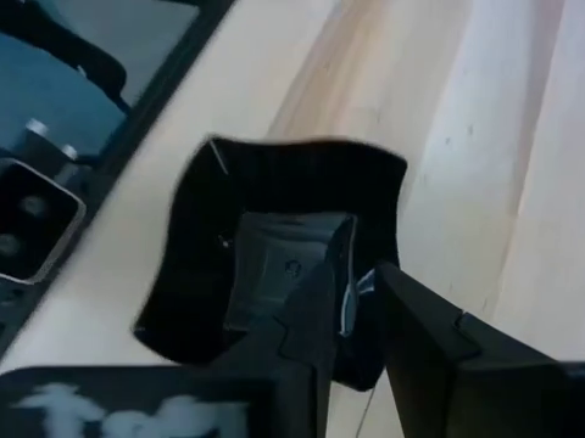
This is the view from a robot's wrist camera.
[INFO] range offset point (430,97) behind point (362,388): 47 mm.
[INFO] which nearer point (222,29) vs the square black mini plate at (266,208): The square black mini plate at (266,208).
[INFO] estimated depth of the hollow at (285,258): 171 mm.
